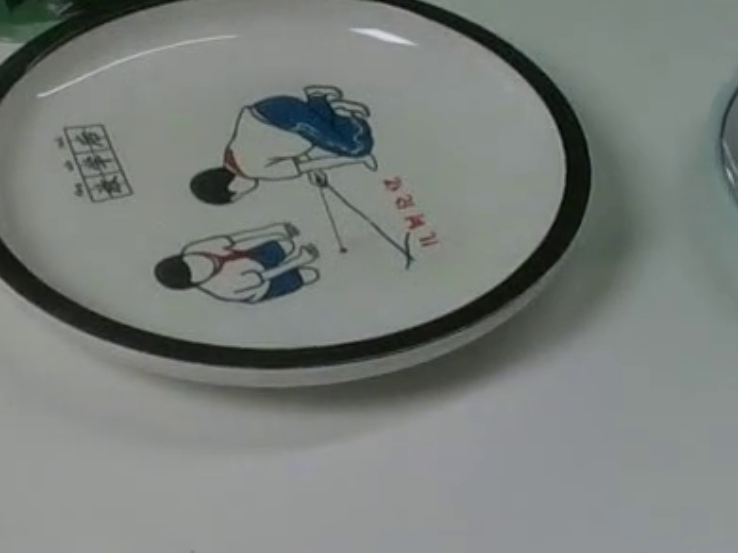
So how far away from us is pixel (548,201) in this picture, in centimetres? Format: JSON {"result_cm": 50.9}
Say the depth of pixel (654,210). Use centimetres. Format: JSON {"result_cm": 53.5}
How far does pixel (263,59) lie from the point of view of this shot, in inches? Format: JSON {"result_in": 22.5}
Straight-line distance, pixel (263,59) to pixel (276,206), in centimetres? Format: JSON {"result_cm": 7.5}
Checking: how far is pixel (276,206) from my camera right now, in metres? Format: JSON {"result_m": 0.520}
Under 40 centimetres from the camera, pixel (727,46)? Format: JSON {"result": false}
